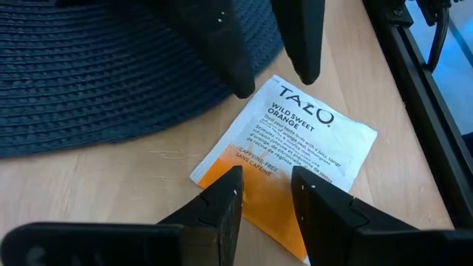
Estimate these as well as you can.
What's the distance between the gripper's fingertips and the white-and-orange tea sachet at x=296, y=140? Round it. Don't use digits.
Three centimetres.
